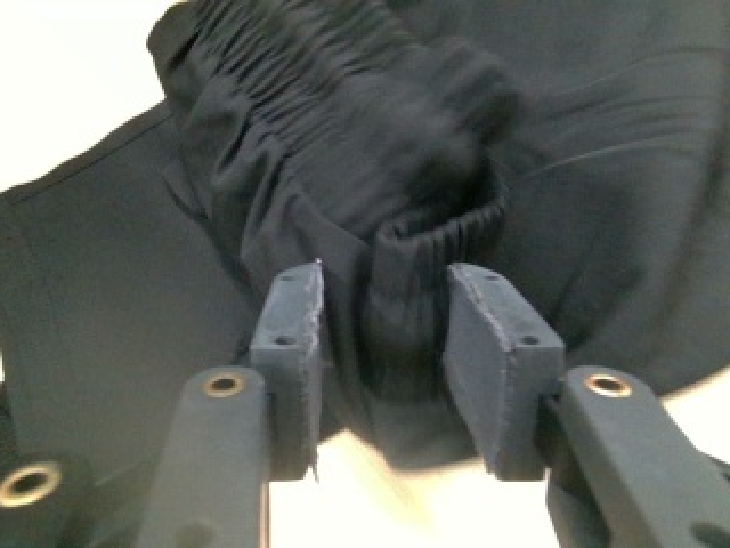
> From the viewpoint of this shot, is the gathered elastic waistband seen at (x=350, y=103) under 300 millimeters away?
Yep
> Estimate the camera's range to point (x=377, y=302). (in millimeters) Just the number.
109
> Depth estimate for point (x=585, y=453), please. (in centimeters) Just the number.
6.1
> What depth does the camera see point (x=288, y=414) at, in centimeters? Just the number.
7.1
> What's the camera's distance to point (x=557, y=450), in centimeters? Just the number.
6.9
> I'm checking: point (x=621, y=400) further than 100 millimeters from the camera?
Nope
